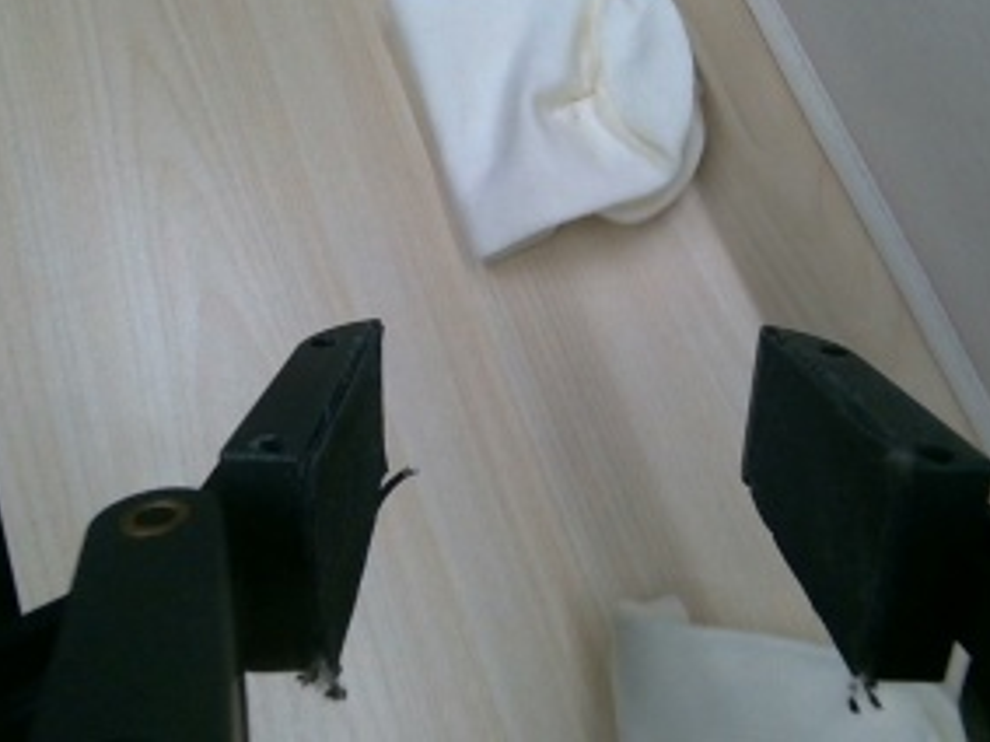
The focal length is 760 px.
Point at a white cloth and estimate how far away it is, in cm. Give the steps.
Pixel: (547, 54)
Edges: (428, 126), (692, 59)
Apparent size = √((692 − 428)² + (126 − 59)²) = 272 px
Physical size ≈ 7.3 cm
Depth = focal length × physical size / apparent size = 760 × 7.3 / 272 = 20.4 cm
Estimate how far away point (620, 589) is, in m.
0.189
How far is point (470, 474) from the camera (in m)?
0.198
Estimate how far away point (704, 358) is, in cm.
20.3
